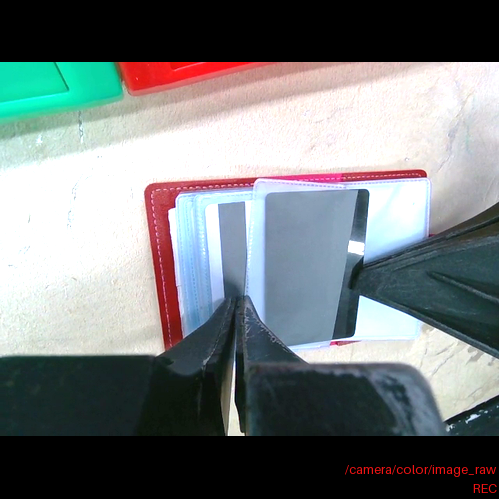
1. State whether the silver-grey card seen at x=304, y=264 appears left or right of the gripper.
Right
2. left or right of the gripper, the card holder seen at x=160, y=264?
Left
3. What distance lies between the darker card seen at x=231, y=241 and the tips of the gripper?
3.0cm
